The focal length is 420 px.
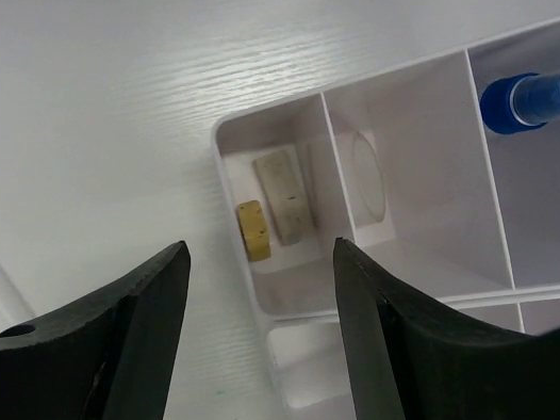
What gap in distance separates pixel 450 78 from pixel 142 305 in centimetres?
14.0

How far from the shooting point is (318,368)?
277 millimetres

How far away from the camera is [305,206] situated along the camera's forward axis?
254 mm

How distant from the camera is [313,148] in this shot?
0.687ft

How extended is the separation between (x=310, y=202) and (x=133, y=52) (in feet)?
0.446

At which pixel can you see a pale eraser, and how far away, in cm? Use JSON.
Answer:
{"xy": [285, 193], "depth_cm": 25.3}

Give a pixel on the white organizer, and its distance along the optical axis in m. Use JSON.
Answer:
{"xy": [268, 112], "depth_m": 0.184}

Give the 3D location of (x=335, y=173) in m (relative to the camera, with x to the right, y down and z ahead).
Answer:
(0.024, -0.016, 0.177)

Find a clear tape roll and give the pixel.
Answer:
(367,178)

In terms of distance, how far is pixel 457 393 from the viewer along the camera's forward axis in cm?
5.2

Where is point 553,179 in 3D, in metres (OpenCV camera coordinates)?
(0.122, -0.014, 0.187)

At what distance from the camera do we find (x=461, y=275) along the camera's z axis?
0.617 feet

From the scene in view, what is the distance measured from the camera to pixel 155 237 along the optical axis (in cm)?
25.5

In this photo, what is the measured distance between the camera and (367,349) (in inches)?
3.86

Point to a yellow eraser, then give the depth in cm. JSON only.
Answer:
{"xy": [253, 231], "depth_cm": 23.2}

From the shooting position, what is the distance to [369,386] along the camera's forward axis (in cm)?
9.7

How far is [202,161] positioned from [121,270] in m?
0.082

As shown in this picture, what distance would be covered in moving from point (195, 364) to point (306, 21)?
0.733 ft

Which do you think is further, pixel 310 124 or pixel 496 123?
pixel 310 124

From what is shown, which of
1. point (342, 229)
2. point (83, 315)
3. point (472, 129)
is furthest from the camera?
point (342, 229)

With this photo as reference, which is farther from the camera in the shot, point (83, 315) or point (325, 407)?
point (325, 407)
